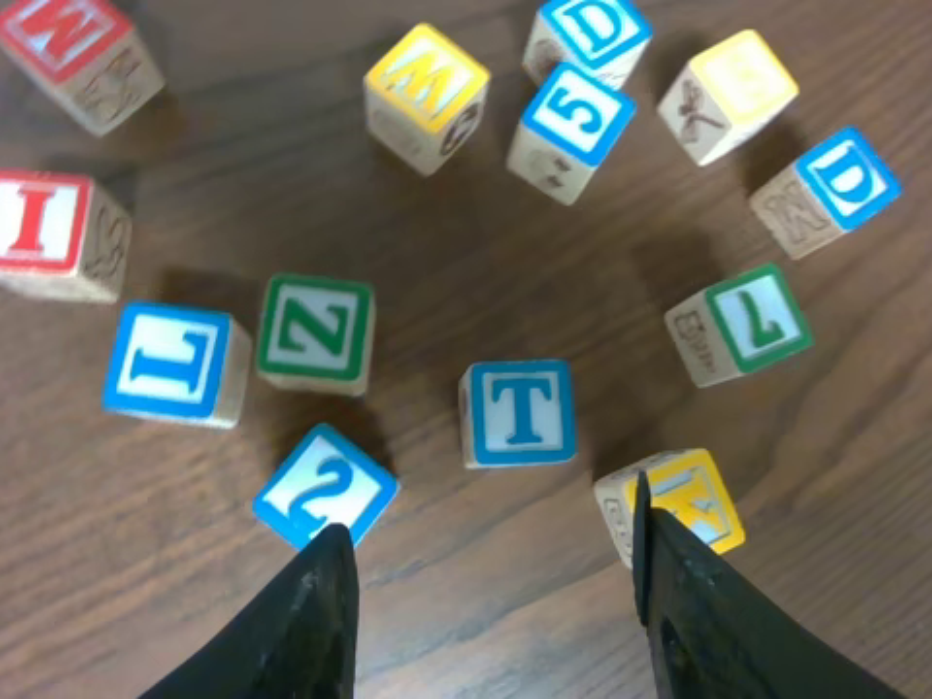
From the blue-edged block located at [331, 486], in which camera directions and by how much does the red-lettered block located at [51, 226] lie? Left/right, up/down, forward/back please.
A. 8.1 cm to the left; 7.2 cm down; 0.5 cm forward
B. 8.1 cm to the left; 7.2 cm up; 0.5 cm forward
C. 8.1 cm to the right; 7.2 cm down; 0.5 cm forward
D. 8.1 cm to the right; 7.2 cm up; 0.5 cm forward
B. 8.1 cm to the left; 7.2 cm up; 0.5 cm forward
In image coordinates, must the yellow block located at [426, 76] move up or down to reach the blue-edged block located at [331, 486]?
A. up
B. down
B. down
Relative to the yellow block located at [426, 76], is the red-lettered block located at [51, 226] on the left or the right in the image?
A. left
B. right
A. left
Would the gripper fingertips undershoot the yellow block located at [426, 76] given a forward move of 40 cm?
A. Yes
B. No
B. No
